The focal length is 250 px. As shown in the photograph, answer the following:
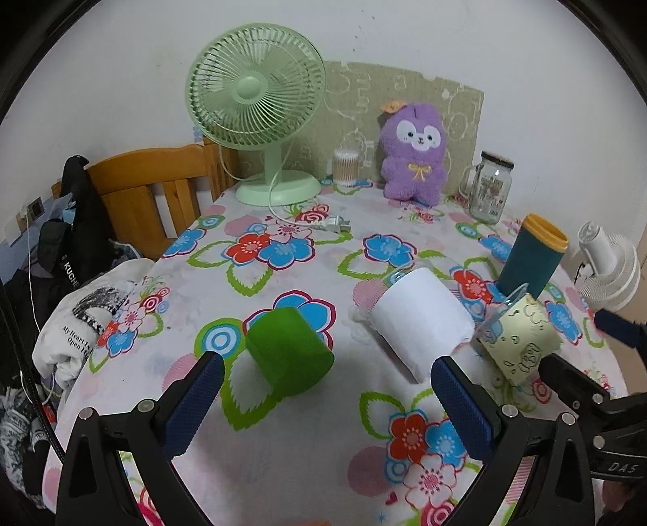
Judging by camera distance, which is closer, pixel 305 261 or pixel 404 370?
pixel 404 370

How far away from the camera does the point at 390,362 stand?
7.91 inches

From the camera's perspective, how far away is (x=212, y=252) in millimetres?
314

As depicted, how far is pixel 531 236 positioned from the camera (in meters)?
0.206

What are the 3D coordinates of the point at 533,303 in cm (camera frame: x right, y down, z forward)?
(17.9, 1.8, 15.9)

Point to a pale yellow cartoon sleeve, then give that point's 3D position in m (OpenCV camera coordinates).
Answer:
[522,338], at (0.158, 0.045, 0.151)

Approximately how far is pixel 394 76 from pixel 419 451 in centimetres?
61.4

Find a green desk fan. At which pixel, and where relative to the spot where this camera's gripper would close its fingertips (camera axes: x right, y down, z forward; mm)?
(258, 117), offset (-98, -276, 165)

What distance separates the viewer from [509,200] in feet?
1.680

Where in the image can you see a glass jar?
(489, 188)

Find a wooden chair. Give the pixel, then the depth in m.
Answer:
(154, 190), 0.574 m

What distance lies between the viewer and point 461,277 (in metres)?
0.290

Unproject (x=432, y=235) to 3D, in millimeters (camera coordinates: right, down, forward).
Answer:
(171, -76, 368)

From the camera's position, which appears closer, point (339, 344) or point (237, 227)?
point (339, 344)

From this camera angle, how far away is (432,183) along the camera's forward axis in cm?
42.9

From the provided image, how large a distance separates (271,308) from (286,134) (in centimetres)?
27.6

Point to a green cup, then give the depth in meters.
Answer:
[288,351], 0.154 meters

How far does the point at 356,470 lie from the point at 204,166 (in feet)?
2.074

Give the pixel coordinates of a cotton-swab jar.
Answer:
(345,167)

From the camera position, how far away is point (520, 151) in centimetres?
42.1

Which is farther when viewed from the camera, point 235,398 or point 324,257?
point 324,257

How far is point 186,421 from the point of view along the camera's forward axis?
0.068 metres

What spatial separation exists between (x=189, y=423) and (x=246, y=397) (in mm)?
109
